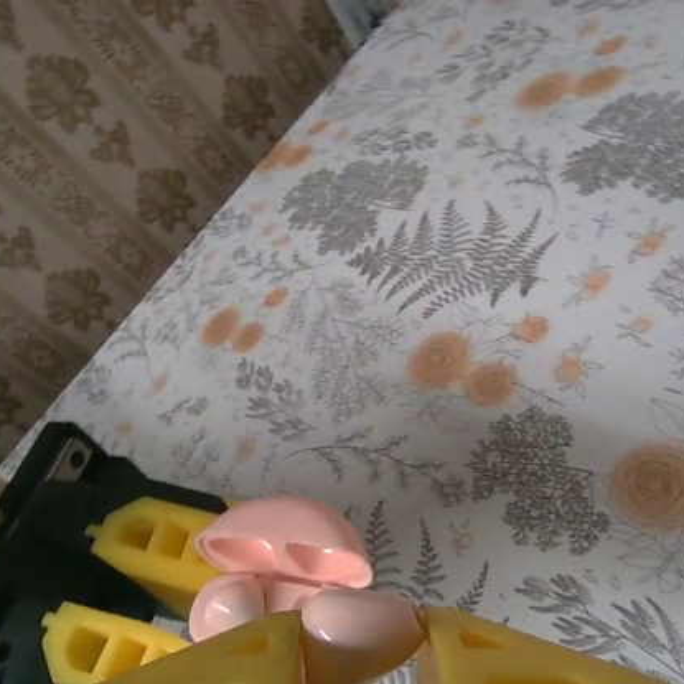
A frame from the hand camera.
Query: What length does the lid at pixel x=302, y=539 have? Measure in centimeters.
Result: 4.1
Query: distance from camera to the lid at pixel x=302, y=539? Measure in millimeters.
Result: 154
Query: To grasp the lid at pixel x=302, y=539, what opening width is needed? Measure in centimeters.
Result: 2.1
